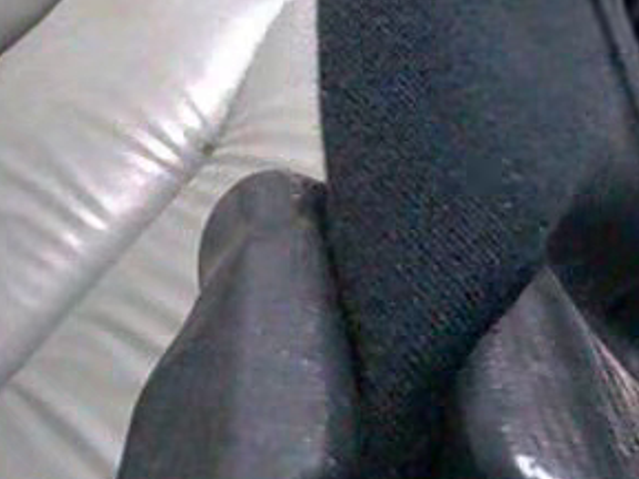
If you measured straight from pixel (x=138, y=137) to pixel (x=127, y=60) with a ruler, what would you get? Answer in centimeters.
About 10.9 centimeters.
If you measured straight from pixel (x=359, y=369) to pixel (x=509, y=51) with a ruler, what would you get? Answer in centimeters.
About 2.9 centimeters.
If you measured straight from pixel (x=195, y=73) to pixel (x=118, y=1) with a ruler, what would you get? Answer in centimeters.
About 18.4 centimeters.
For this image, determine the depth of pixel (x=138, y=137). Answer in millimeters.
About 699 millimeters.
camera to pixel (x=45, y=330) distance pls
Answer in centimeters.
About 63.1 centimeters.
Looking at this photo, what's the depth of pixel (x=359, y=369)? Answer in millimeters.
About 65 millimeters.
